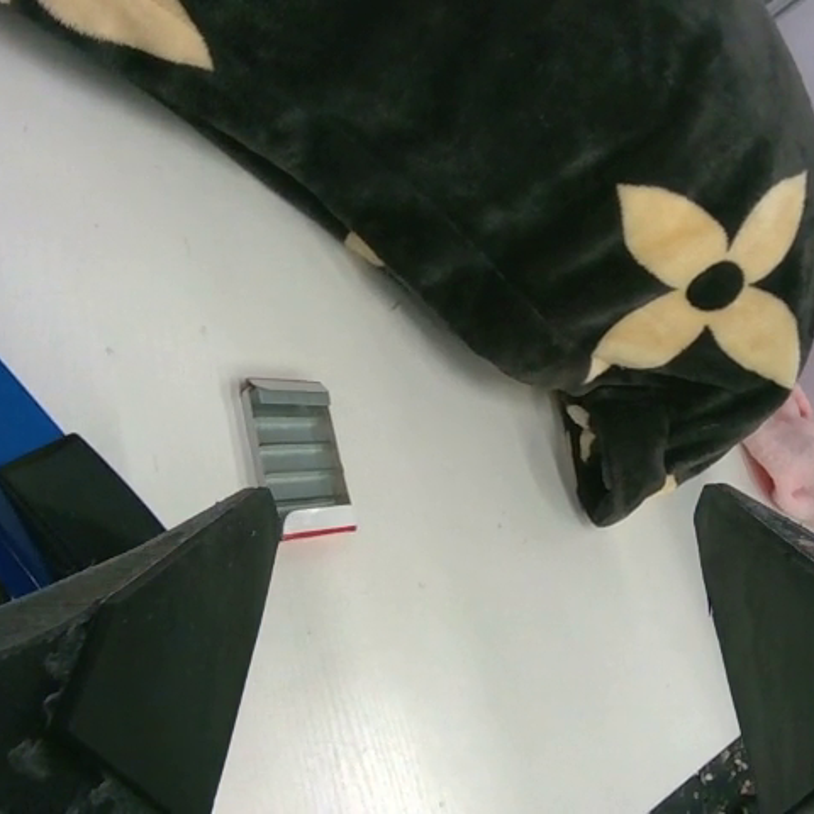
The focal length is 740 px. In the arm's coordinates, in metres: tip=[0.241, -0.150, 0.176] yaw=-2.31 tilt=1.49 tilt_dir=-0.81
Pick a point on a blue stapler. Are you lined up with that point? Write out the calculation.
Blue stapler: pixel (16, 507)
Where the gripper would land if lowered vertically: (153, 662)
Gap right in the image ≈ -0.064 m
Gap up in the image ≈ 0.019 m
Image right, in the arm's axes = (cos(yaw), sin(yaw)) = (cos(-2.31), sin(-2.31)) = (-0.674, -0.739)
Image up, in the arm's axes = (-sin(yaw), cos(yaw)) = (0.739, -0.674)
Move = gap right · image right + gap up · image up = -0.064 · (-0.674, -0.739) + 0.019 · (0.739, -0.674) = (0.057, 0.034) m
Goal = tip + move = (0.241, -0.150) + (0.057, 0.034) = (0.298, -0.116) m
Length of the move = √(0.057² + 0.034²) = 0.066 m
Lined up (within 0.02 m)? 0.066 ≥ 0.02, so no
